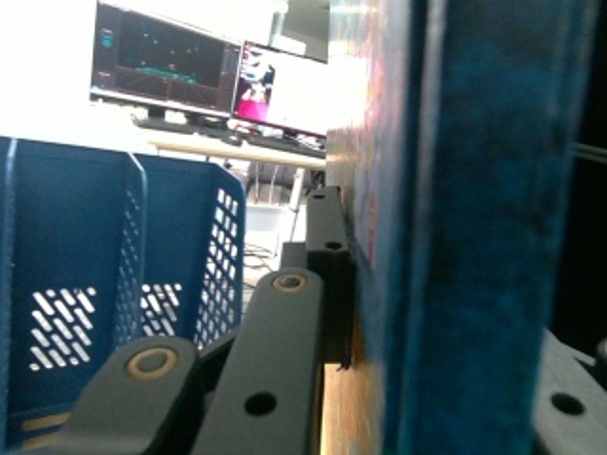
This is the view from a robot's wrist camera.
Which has the larger distance to the camera, the point at (50,19) or the point at (165,182)?
the point at (50,19)
At what distance from the camera does the point at (82,154) appear?
35.9 centimeters
what is distance of the point at (129,406) to the camera
5.3 centimeters
The point at (18,302) is how far from the camera?
37.6 centimeters
I want to know how far the point at (50,19) is from the point at (257,126).
88.8 centimeters
